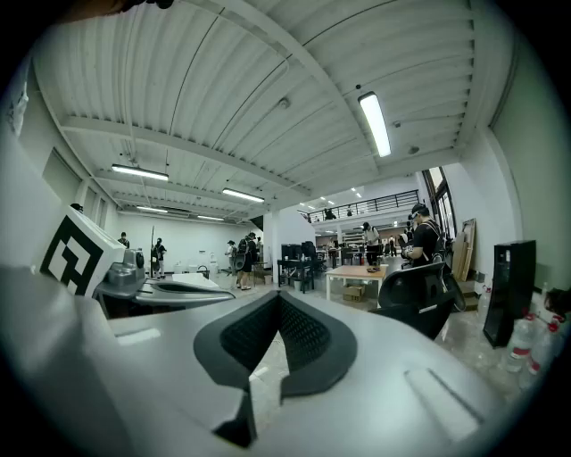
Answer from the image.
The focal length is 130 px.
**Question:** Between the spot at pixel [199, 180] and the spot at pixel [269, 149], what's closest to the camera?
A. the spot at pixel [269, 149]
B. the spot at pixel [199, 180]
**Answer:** A

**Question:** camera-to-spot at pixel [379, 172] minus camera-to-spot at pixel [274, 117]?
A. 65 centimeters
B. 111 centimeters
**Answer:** B

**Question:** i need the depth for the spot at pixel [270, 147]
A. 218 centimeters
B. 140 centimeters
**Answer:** A

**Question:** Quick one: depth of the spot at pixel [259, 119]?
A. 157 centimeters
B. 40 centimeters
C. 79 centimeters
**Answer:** A

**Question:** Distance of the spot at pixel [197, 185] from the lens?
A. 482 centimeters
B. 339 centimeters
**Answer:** B

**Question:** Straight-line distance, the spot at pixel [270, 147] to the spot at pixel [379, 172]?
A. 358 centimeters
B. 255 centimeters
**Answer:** B

